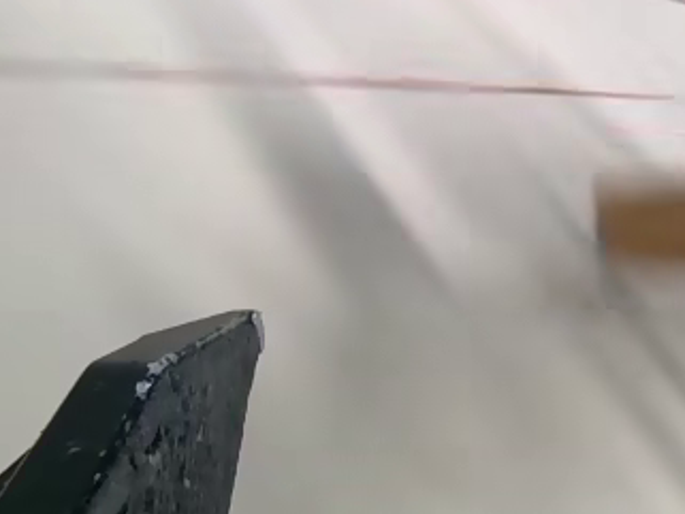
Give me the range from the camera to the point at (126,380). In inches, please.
3.0 inches or so.

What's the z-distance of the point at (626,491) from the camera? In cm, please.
Maybe 25.5 centimetres.

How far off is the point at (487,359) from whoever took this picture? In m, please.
About 0.270 metres.

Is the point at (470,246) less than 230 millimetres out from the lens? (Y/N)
N.

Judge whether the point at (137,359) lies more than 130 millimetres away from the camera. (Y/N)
N.

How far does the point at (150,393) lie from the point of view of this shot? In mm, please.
74 millimetres, roughly.

